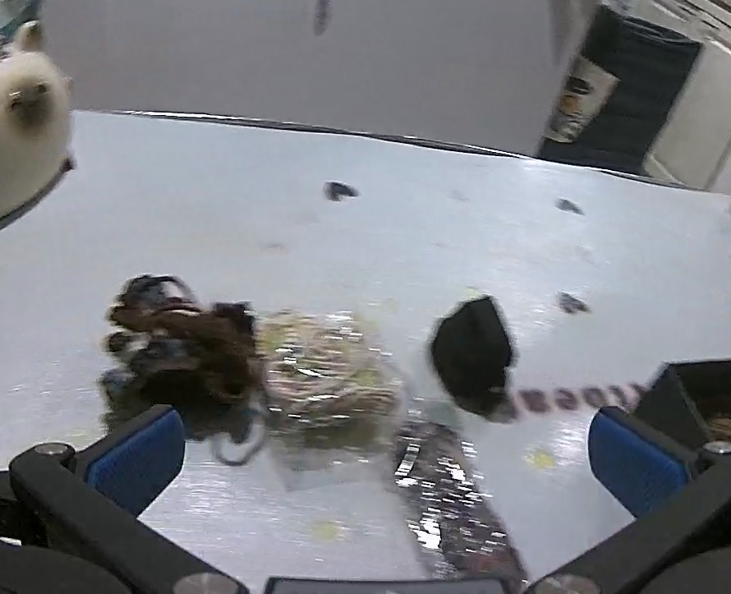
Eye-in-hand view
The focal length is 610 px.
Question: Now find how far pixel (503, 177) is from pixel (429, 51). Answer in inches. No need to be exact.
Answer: 26 in

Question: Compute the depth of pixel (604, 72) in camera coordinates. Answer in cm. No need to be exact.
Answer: 134 cm

